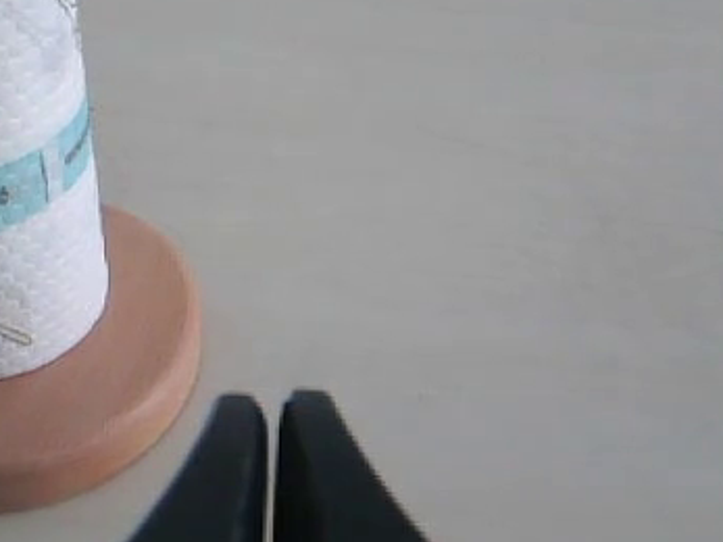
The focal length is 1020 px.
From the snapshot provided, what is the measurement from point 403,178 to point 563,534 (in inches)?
6.86

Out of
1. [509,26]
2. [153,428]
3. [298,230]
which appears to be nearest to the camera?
[153,428]

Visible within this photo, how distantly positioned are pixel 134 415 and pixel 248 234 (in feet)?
0.36

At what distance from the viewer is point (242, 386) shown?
1.126 feet

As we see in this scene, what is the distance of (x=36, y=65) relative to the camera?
0.24 metres

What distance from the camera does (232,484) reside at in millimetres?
94

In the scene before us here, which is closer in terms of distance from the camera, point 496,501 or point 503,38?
point 496,501

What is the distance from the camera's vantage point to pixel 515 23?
0.55m

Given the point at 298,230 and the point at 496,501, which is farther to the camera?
the point at 298,230

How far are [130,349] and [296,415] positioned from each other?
221 mm

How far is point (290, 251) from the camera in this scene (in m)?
0.40

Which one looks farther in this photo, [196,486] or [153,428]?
[153,428]

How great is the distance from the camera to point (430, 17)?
548 mm

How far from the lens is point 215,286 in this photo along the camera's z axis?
37.7cm

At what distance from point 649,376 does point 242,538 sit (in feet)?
0.98

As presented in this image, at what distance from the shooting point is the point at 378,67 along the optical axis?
0.50 meters

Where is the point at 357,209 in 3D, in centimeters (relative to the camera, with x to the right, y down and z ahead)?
(-0.2, -2.5, 41.9)

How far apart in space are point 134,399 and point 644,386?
0.17 m

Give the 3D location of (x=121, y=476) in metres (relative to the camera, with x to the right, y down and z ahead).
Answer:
(-0.073, 0.062, 0.312)

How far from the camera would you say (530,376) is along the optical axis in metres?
0.36

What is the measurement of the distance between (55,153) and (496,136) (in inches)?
9.99

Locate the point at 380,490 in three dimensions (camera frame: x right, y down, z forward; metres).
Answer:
(0.002, 0.019, 0.094)

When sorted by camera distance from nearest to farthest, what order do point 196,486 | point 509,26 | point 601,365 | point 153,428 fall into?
point 196,486
point 153,428
point 601,365
point 509,26
